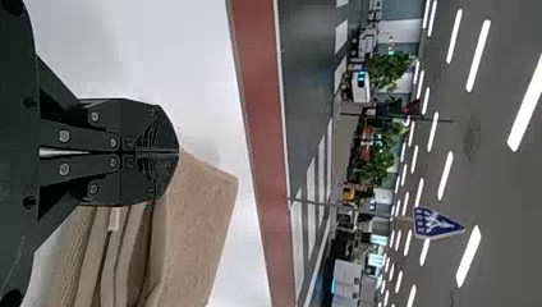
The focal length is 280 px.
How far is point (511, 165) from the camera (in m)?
3.454
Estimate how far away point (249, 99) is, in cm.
247.6
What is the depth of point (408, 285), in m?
7.113
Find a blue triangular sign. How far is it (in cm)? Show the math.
Position in the image: (435, 227)
Edges: (414, 223), (459, 223)
Size in pixels = 459 − 414 = 45 px
Real size ≈ 45.6 cm
Distance = focal length × real size ÷ size in pixels = 280 × 45.6 ÷ 45 = 283.7 cm
